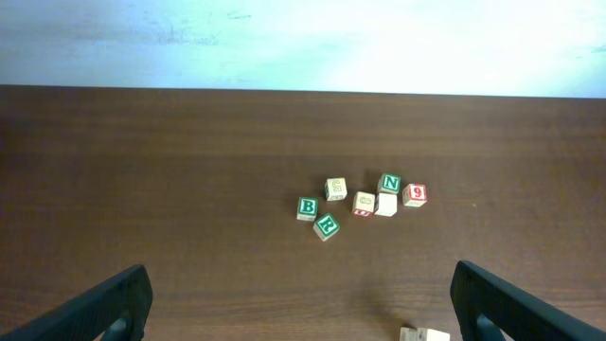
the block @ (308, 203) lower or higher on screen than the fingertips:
higher
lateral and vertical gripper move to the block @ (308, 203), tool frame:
0.2 inches right, 7.6 inches down
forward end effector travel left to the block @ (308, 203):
14.0 inches
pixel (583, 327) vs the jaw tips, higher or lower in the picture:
lower
